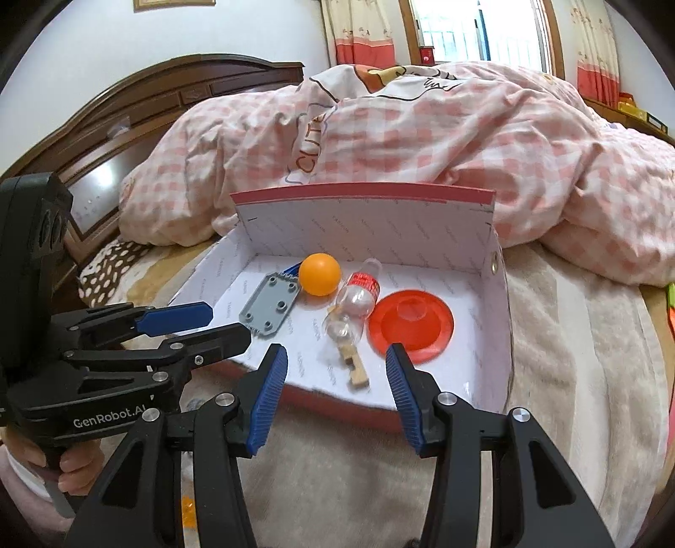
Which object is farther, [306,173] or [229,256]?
[306,173]

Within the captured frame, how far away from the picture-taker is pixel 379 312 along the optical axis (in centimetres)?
21.6

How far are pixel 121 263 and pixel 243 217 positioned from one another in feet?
1.506

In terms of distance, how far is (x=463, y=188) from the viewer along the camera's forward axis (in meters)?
0.180

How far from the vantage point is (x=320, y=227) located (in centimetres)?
26.7

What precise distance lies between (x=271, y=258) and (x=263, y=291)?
72mm

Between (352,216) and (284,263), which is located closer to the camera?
(352,216)

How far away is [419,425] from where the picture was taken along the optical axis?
0.067 metres

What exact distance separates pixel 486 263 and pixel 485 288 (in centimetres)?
2.4

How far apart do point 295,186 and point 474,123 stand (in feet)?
0.662

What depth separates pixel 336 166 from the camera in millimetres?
287

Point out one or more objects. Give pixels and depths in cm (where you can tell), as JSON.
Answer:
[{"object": "beige blanket", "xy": [570, 358]}, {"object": "red disc", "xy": [411, 326], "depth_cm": 18.6}, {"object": "wood block", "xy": [353, 367], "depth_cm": 19.0}]

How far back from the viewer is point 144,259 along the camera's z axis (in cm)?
45.4

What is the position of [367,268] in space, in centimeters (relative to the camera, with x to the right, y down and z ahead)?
(3.0, -1.5, 26.2)

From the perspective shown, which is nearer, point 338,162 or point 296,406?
point 296,406

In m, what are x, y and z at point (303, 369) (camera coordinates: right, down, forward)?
(-0.027, 0.068, 0.197)

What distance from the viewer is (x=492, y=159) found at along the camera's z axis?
7.91 inches

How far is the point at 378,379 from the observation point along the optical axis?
0.179 metres
